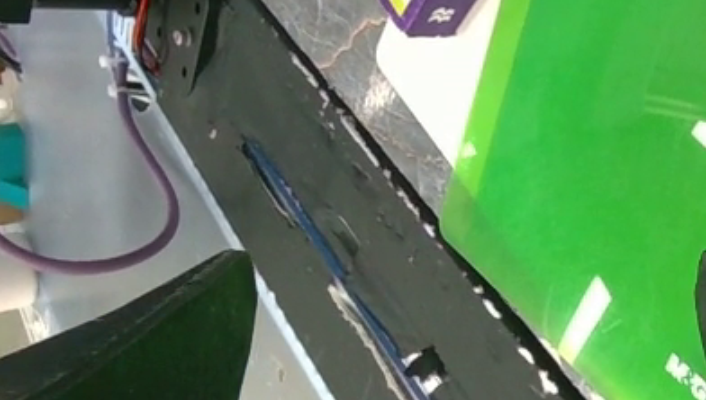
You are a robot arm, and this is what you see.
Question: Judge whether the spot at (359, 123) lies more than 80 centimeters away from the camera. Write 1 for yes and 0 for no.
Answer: 0

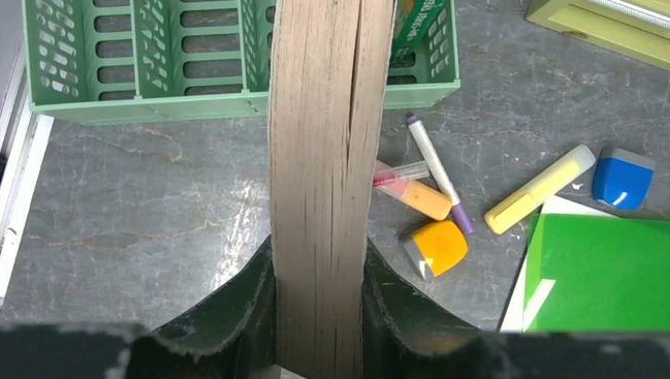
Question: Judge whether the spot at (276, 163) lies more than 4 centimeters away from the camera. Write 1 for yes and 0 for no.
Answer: 1

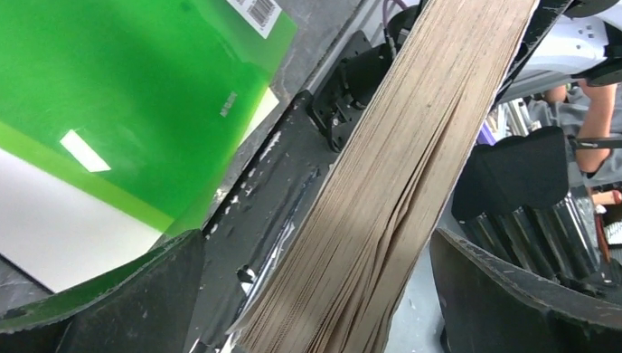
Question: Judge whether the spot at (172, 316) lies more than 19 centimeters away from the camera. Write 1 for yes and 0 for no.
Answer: 0

